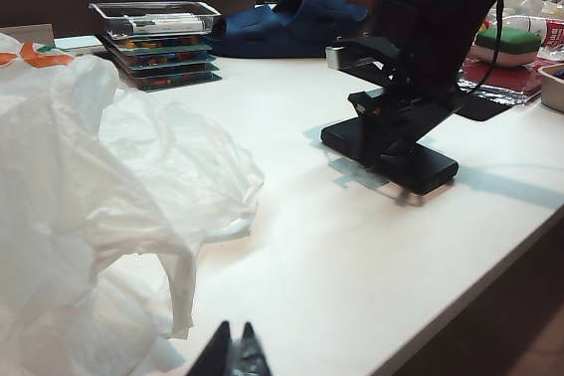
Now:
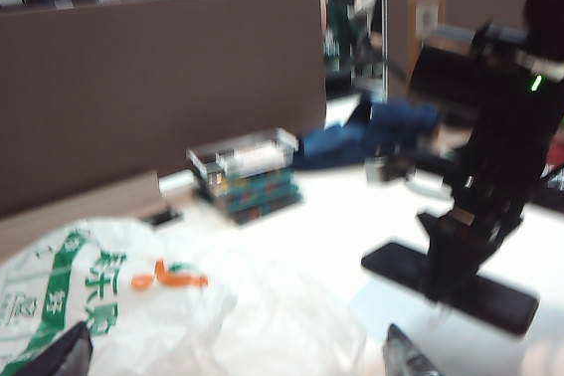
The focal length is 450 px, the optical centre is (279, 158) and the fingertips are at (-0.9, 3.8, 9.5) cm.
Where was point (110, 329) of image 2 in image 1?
out of view
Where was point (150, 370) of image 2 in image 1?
out of view
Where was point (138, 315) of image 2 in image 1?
out of view
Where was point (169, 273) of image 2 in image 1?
[38, 53]
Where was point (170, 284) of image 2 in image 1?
[37, 64]
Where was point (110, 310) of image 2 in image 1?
out of view
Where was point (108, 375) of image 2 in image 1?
out of view
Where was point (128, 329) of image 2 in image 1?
out of view
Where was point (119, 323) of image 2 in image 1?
out of view
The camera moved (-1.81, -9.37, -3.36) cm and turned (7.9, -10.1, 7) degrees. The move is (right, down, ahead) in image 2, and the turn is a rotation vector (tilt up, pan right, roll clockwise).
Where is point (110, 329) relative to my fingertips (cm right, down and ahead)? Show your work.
In image 1: out of view, so can't triangulate
Estimated depth: about 30.9 cm
Right of the camera: about -11.4 cm
Down from the camera: about 11.7 cm
Offset = (right, down, depth) - fingertips = (-11.4, 11.7, 30.9) - (-0.9, 3.8, 9.5) = (-10.5, 7.9, 21.4) cm
Between the fingers? no
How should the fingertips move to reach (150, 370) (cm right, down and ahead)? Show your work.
In image 1: out of view, so can't triangulate
Estimated depth: about 26.5 cm
Right of the camera = (x - centre x) * depth / focal length = (150 - 279) * 26.5 / 450 = -7.6 cm
Down from the camera = (y - centre y) * depth / focal length = (370 - 158) * 26.5 / 450 = 12.5 cm
Offset = (right, down, depth) - fingertips = (-7.6, 12.5, 26.5) - (-0.9, 3.8, 9.5) = (-6.7, 8.7, 17.0) cm
Between the fingers? no
